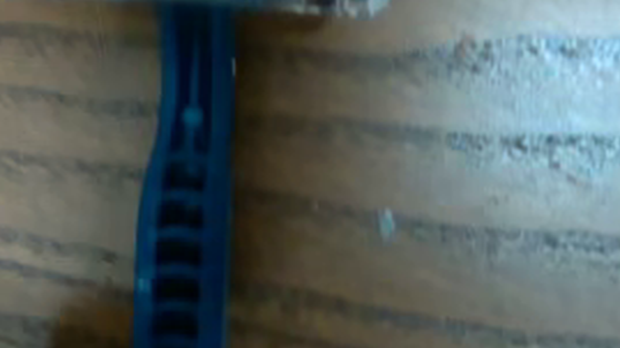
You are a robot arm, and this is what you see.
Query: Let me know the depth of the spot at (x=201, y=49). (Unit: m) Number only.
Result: 0.093
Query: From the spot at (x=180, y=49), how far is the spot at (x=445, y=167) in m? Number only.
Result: 0.037
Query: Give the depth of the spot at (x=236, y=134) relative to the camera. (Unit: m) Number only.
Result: 0.097
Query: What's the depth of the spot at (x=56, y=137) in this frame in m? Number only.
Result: 0.098
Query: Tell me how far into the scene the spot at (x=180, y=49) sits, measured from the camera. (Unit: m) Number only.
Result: 0.093
